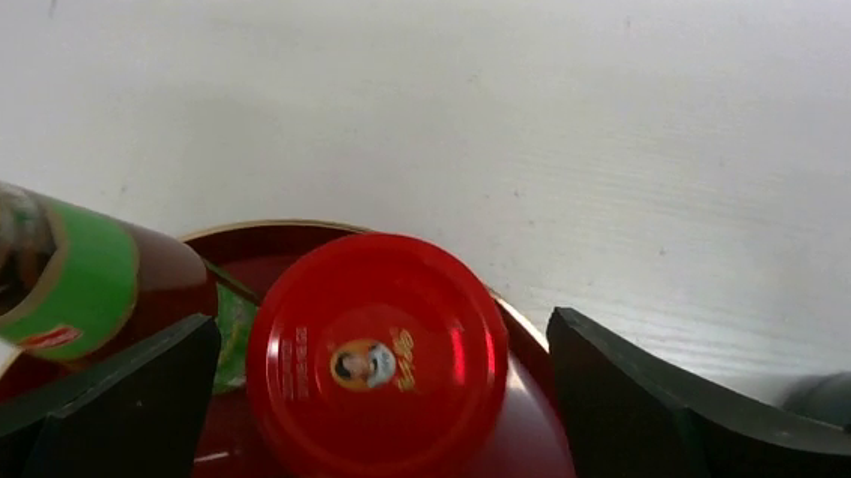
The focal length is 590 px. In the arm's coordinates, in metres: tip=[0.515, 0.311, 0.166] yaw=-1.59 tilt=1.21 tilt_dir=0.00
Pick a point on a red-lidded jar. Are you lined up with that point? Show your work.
Red-lidded jar: pixel (379, 341)
Spot straight below the gripper: (381, 325)
Error right in the image ~ 0.000 m
Error up in the image ~ -0.005 m
Image right, in the arm's axes = (cos(yaw), sin(yaw)) = (cos(-1.59), sin(-1.59)) = (-0.019, -1.000)
Image up, in the arm's axes = (-sin(yaw), cos(yaw)) = (1.000, -0.019)
Move = error right * image right + error up * image up = 0.000 * (-0.019, -1.000) + (-0.005) * (1.000, -0.019) = (-0.005, 0.000) m
New position = tip + move = (0.515, 0.311) + (-0.005, 0.000) = (0.510, 0.311) m
Length of the move = sqrt((-0.005)**2 + 0.000**2) = 0.005 m
Lined up (within 0.02 m)? 0.005 < 0.02, so yes
